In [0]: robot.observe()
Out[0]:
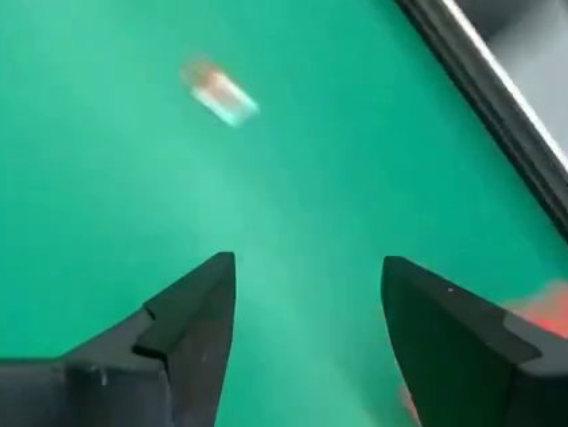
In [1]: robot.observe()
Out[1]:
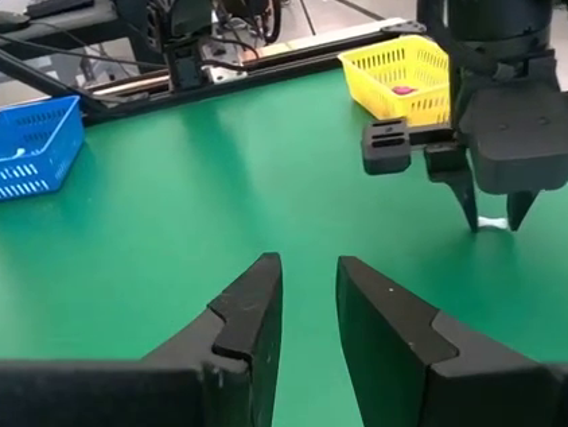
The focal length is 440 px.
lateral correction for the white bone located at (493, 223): Right: 16.7 centimetres.
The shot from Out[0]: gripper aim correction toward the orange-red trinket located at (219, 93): Left: 4.4 centimetres / up: 2.1 centimetres.
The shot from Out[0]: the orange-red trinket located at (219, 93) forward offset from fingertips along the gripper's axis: 18.9 centimetres.
